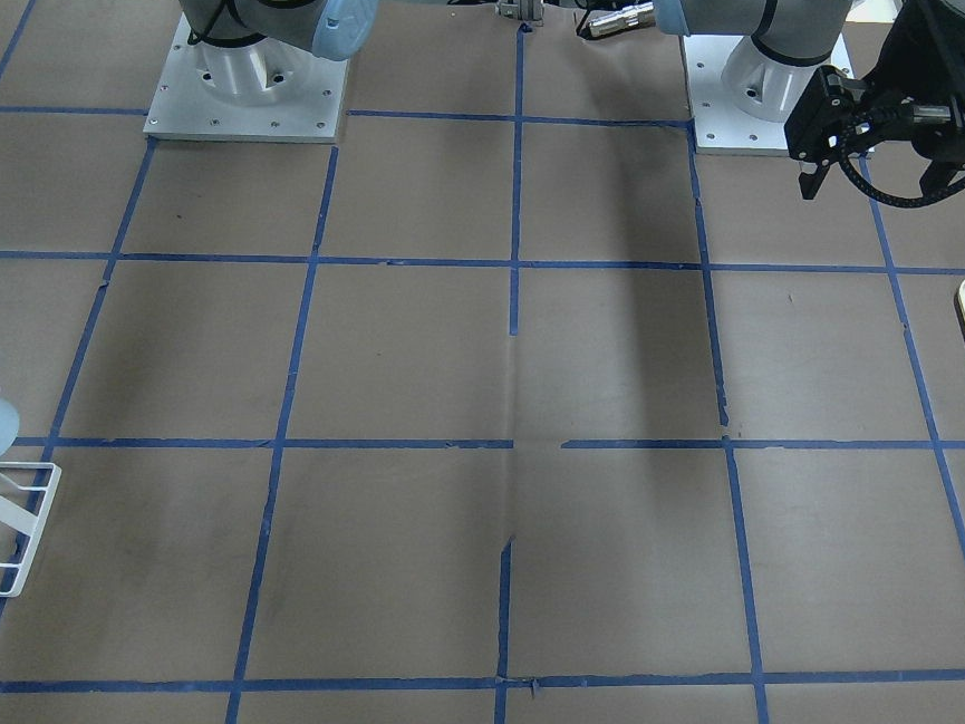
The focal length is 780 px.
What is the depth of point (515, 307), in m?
0.94
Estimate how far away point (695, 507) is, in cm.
82.8
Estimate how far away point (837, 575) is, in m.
0.80
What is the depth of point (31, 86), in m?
1.09
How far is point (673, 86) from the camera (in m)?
1.14
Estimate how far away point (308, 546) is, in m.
0.79
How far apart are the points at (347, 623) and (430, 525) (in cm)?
11.9
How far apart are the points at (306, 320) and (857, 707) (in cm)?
71.4
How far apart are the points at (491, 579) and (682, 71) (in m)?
0.77
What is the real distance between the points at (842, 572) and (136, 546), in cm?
71.7
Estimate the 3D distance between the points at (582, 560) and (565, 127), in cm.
59.8
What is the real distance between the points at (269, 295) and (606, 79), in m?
0.56
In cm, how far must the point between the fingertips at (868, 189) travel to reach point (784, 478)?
38.5
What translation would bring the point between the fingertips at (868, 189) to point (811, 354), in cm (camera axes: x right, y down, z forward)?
6.7, 13.3, 35.6
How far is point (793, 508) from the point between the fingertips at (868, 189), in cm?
39.5
